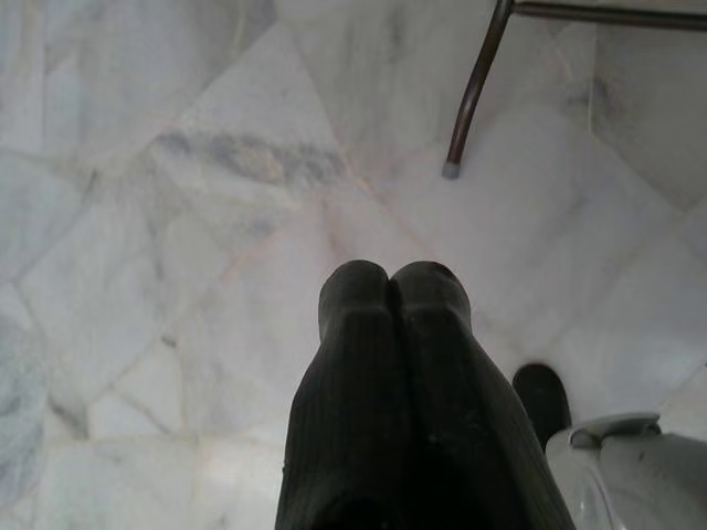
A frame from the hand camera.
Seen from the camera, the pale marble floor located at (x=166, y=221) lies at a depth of 81 cm.
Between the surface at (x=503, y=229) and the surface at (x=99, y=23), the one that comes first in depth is the surface at (x=503, y=229).
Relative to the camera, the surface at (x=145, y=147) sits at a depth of 86 cm.
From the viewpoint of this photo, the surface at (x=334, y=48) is 77 cm away.
